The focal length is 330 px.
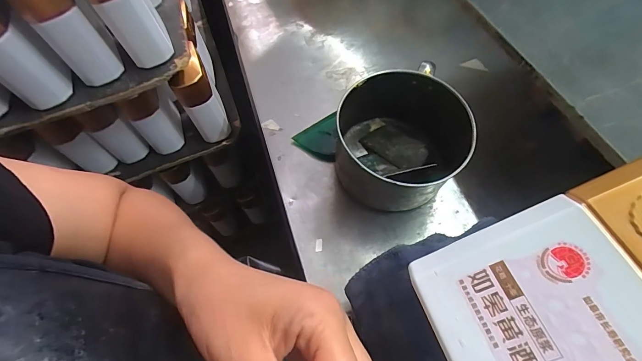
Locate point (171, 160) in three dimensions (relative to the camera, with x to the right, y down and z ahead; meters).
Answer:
(-0.273, -0.037, 0.598)

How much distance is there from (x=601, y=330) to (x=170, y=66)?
477 millimetres

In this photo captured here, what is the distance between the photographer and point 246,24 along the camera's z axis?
21.53 inches

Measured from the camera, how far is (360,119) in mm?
404

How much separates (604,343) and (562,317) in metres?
0.02

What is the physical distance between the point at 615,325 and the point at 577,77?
228mm

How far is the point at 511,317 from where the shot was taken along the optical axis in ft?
0.51

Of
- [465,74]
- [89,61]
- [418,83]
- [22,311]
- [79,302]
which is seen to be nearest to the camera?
[22,311]

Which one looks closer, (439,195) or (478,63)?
(439,195)

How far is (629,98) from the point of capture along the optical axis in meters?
0.27

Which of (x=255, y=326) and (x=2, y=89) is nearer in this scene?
(x=255, y=326)

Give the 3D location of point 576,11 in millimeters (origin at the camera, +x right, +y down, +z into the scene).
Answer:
(254, -168, 325)

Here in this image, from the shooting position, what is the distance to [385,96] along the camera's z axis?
0.37 meters

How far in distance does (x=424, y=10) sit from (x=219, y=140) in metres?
0.42

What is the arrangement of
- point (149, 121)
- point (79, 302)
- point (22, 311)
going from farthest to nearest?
point (149, 121), point (79, 302), point (22, 311)

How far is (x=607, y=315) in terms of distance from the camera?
5.52 inches

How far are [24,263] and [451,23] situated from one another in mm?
566

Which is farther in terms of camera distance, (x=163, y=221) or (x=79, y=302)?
(x=163, y=221)

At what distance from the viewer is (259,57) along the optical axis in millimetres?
509

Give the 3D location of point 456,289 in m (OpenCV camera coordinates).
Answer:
(0.070, 0.056, 0.170)

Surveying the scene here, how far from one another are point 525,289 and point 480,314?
0.079 ft

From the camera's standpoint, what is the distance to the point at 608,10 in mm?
324

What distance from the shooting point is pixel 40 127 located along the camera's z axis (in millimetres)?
486
